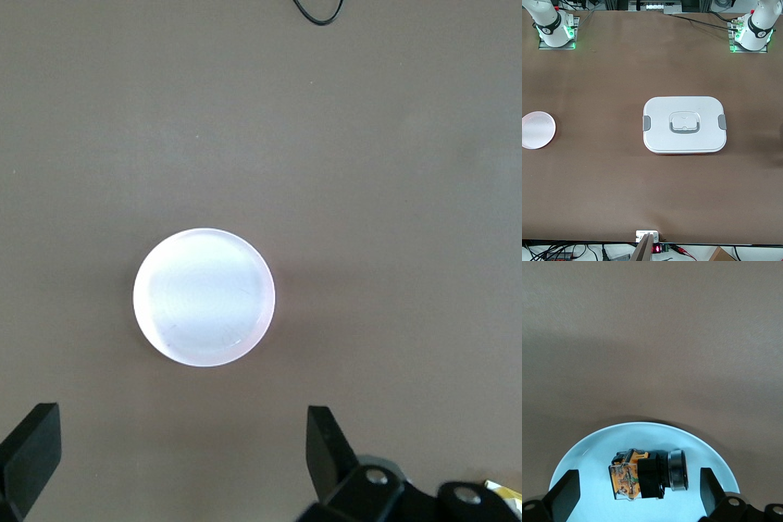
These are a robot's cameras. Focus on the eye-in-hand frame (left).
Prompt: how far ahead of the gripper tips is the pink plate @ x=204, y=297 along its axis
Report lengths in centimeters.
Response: 39.3

